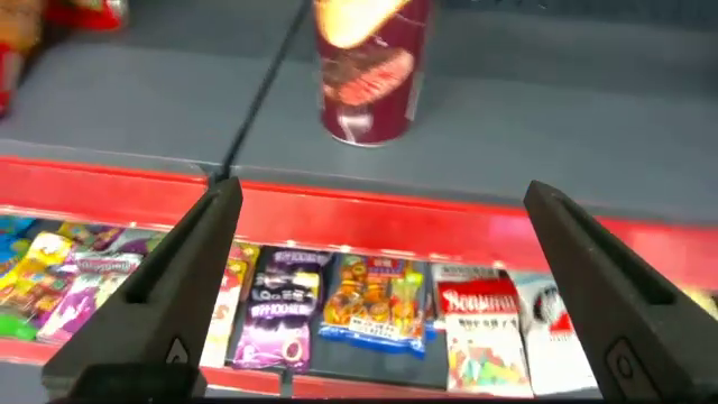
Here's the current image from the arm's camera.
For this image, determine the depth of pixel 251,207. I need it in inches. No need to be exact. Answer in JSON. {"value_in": 9}
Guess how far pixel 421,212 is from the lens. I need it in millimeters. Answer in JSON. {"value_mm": 210}
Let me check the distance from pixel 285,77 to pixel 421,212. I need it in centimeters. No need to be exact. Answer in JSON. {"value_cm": 16}
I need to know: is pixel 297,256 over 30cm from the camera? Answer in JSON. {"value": true}
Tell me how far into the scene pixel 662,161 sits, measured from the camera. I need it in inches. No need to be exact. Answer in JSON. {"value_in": 10}
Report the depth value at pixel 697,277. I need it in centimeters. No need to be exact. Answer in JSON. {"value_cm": 22}
